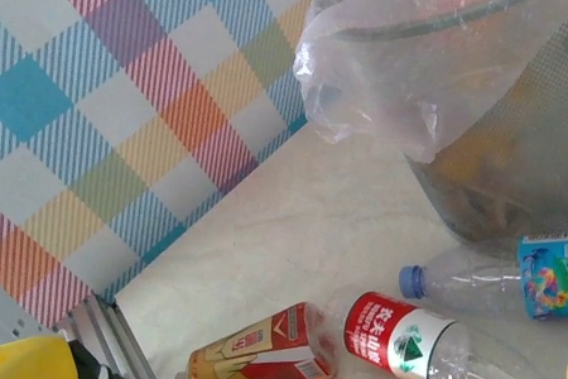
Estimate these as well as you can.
Input: Right or left: which way to slide the gripper toward the bin at x=545, y=120?
Output: I'm going with right.
Input: Right or left: which way to slide the gripper toward the loose liner at x=381, y=81?
Output: I'm going with right.
Input: How far ahead, along the approach direction, is the loose liner at x=381, y=81 from the gripper fingers?
Output: I'd say 26.6 cm.
